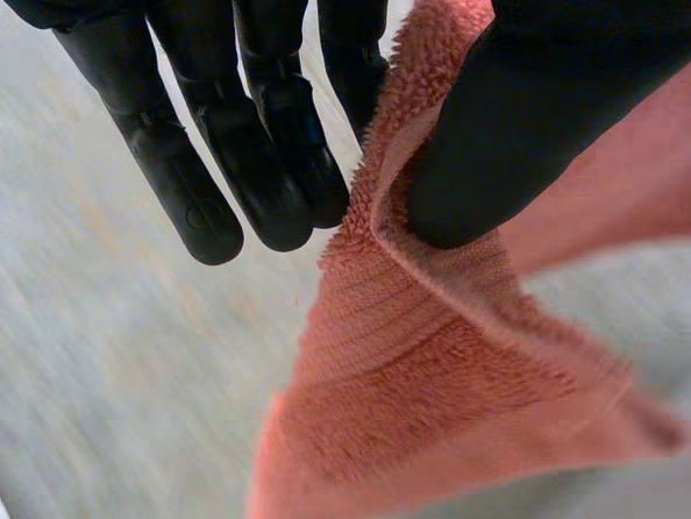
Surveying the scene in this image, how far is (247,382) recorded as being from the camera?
529 millimetres

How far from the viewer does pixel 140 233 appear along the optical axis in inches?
21.15

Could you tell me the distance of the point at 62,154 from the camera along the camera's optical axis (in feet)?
1.758

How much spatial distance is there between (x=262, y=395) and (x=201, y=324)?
0.109m

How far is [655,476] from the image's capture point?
47.3cm

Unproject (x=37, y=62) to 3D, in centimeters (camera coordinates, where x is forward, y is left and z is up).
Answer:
(54.6, 37.8, 24.2)

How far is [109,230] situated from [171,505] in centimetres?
31.9

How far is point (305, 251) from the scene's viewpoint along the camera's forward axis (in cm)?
56.6

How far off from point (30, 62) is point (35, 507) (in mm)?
514

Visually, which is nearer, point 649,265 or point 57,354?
point 57,354

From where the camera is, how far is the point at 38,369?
49.8 cm

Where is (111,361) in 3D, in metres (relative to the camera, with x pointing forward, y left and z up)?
(0.510, 0.266, -0.116)

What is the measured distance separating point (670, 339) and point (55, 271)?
77.7 cm

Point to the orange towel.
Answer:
[428, 370]

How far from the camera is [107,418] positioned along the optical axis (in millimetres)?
500

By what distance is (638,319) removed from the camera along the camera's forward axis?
2.002 feet

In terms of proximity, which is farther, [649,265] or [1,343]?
[649,265]
